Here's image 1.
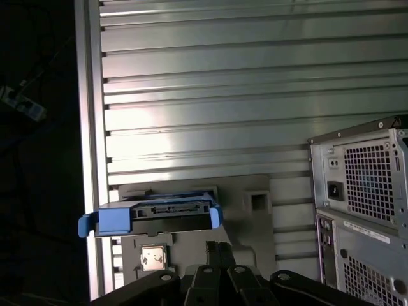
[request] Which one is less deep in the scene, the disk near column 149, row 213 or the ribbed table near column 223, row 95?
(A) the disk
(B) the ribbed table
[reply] A
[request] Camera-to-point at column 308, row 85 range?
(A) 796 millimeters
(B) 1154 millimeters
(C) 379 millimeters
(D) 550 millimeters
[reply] C
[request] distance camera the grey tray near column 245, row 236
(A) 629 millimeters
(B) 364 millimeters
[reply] B
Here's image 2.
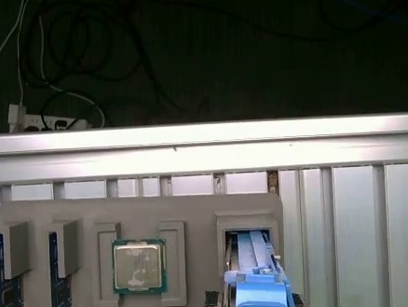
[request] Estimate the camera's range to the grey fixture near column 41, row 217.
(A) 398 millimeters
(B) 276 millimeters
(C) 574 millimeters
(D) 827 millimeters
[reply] B
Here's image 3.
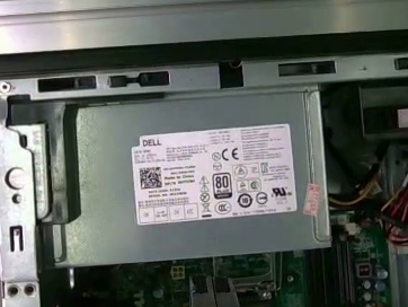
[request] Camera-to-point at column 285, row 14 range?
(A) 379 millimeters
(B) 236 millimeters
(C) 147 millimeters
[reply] A
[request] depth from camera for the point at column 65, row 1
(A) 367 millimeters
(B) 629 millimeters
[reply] A
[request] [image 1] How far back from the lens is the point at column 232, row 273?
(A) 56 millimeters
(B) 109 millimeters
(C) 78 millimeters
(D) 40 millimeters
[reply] B
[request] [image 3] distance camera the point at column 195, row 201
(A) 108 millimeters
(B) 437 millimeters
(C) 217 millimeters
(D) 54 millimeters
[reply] C
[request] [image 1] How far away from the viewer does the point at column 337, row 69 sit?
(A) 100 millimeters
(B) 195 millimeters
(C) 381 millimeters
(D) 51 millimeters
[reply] C
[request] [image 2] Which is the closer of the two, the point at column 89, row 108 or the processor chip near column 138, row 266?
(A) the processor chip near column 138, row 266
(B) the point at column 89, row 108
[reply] A
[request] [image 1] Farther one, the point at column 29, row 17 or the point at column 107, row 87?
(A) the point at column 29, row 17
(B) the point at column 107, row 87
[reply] A
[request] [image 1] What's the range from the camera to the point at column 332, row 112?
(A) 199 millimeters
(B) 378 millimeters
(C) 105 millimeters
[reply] B
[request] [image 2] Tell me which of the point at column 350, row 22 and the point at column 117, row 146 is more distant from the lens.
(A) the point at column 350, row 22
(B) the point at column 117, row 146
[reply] A
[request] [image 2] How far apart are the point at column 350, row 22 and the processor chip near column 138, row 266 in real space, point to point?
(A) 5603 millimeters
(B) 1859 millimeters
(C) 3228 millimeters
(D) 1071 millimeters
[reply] D
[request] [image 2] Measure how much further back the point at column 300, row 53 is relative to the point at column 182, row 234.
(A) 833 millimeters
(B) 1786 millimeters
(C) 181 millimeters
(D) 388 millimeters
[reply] A
